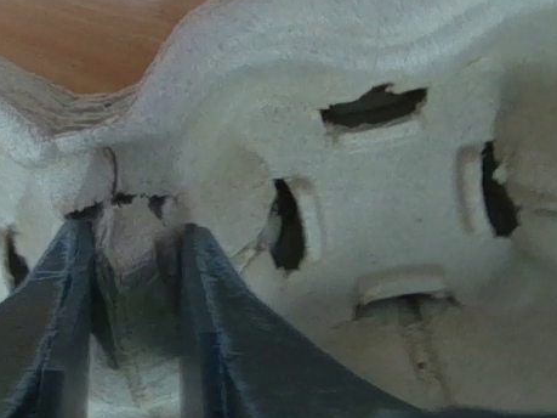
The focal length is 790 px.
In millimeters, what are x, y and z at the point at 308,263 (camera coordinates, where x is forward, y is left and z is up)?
(189, -6, -12)

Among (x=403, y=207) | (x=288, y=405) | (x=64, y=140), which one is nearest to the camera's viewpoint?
(x=288, y=405)

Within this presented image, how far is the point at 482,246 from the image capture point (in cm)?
18.6

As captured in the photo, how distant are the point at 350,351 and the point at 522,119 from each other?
0.206ft

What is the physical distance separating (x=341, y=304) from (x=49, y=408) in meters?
0.129

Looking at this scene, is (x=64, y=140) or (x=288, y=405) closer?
(x=288, y=405)

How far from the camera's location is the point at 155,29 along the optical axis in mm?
201

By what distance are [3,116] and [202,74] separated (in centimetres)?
3.7

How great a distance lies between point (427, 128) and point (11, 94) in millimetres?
91

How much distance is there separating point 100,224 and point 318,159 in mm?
62

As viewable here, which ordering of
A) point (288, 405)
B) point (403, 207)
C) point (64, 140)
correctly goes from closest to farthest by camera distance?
1. point (288, 405)
2. point (64, 140)
3. point (403, 207)

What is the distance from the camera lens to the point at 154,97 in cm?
13.5

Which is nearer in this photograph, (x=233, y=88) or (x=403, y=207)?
(x=233, y=88)

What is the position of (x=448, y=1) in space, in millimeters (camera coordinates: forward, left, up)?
(140, -29, 36)

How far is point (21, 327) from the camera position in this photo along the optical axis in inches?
3.60

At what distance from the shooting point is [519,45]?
0.159 metres

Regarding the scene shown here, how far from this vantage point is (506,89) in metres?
0.173

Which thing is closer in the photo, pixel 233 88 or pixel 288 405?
pixel 288 405

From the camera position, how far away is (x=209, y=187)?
16.3 centimetres

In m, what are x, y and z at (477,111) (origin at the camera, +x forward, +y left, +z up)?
(0.179, -0.042, 0.021)

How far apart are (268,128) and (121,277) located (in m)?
0.052

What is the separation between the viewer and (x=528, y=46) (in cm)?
15.9

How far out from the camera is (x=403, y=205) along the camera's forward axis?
0.615ft
